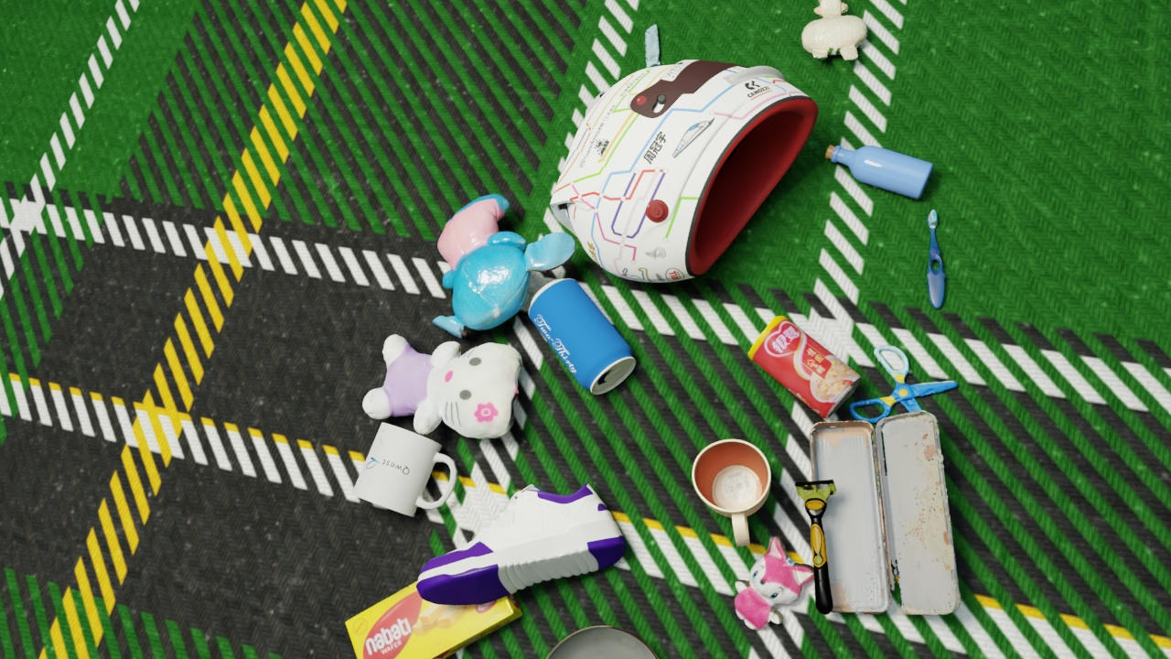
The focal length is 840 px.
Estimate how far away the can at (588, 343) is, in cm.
108.2
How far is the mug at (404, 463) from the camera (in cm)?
107.2
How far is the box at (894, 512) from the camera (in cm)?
93.6
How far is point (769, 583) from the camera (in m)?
0.920
